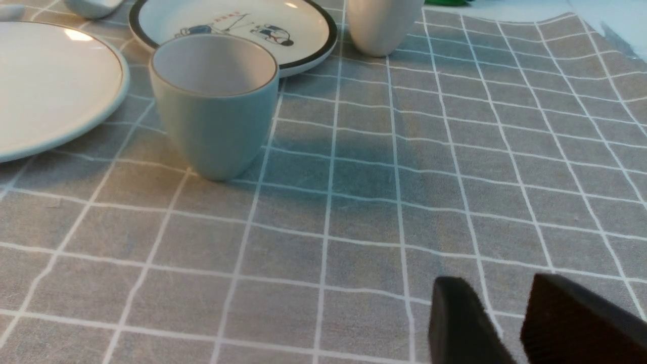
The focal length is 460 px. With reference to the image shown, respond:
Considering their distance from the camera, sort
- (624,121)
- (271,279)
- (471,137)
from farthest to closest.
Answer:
1. (624,121)
2. (471,137)
3. (271,279)

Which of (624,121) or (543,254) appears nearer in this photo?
(543,254)

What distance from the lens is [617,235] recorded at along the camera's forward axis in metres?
0.326

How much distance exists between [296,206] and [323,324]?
0.285 ft

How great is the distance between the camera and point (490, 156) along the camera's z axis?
0.373 metres

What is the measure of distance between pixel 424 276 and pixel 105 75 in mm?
283

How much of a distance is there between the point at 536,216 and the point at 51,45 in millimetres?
404

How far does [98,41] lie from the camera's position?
383 mm

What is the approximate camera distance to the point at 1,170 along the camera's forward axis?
28.4 centimetres

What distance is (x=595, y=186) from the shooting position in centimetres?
36.4

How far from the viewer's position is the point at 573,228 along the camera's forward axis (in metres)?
0.325

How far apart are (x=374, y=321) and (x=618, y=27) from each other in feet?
1.988

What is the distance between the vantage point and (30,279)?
0.771 feet

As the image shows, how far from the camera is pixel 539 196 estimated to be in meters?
0.345

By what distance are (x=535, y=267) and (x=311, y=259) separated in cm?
14.3

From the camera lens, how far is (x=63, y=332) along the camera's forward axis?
219 mm

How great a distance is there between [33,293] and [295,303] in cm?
13.2

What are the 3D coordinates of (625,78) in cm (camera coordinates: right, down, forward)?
(31.8, -12.2, 49.9)

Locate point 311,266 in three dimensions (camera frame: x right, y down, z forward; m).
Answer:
(-0.012, 0.044, 0.268)

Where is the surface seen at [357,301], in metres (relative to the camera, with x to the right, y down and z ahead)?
(0.014, 0.062, 0.255)

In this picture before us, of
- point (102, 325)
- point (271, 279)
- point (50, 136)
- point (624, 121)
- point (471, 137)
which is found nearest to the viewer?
point (102, 325)

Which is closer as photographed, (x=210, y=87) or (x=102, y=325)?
(x=102, y=325)

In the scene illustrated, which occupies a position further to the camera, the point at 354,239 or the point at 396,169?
the point at 396,169
